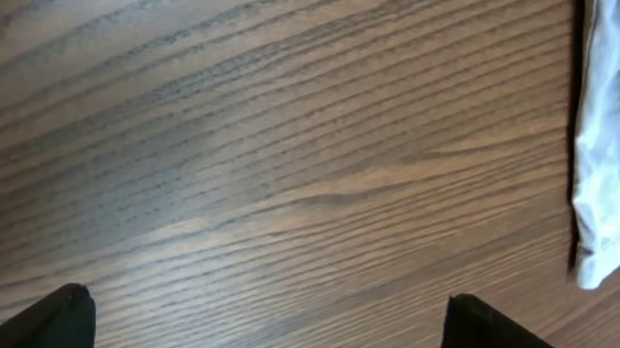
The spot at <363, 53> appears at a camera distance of 216 mm.
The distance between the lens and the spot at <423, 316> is 308 mm.
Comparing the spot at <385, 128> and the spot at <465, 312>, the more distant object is the spot at <385, 128>.
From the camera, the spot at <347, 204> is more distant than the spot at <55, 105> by 80 mm.
